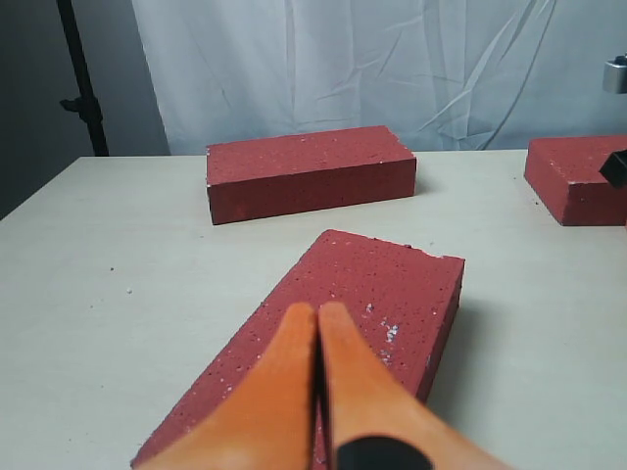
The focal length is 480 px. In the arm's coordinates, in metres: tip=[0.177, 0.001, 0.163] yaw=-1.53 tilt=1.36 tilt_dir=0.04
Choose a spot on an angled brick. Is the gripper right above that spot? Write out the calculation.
Angled brick: pixel (392, 284)
Spot straight below the gripper: below the image
Offset right in the image ≈ 0.056 m
Offset up in the image ≈ 0.190 m
Image right, in the arm's axes = (cos(yaw), sin(yaw)) = (cos(-1.53), sin(-1.53)) = (0.041, -0.999)
Image up, in the arm's axes = (-sin(yaw), cos(yaw)) = (0.999, 0.041)
Move = offset right × image right + offset up × image up = 0.056 × (0.041, -0.999) + 0.190 × (0.999, 0.041) = (0.192, -0.048) m
New position = tip + move = (0.177, 0.001) + (0.192, -0.048) = (0.369, -0.047) m
Length of the move = √(0.192² + (-0.048)²) = 0.198 m
Lined up (within 0.02 m)? 0.198 ≥ 0.02, so no
